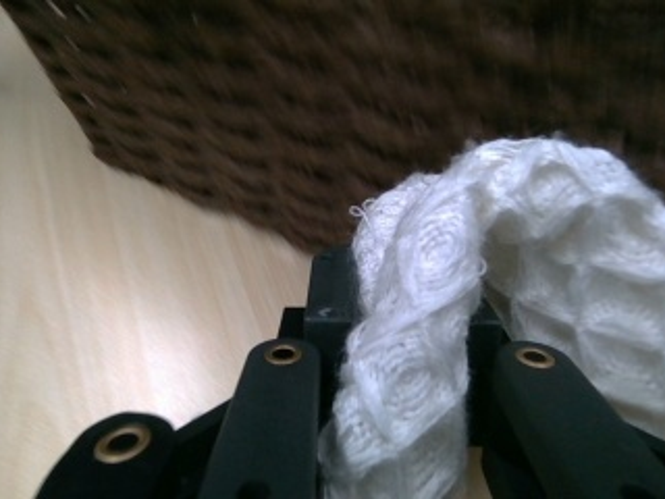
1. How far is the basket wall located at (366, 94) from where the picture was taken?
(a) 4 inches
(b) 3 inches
(a)
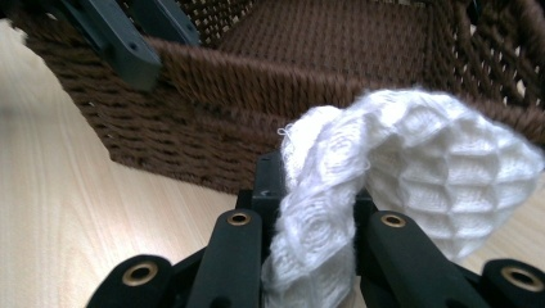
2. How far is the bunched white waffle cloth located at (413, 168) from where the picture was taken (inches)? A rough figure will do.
3 inches
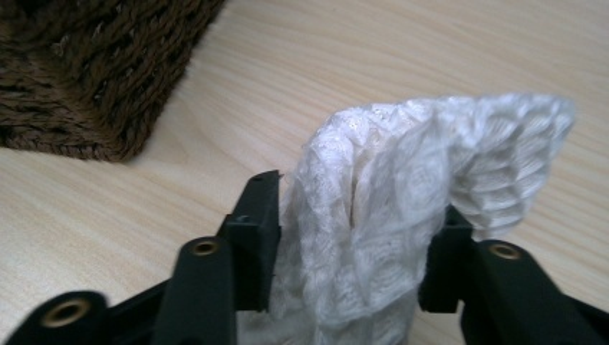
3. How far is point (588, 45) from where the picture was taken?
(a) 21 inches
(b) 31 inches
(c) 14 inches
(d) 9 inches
(d)
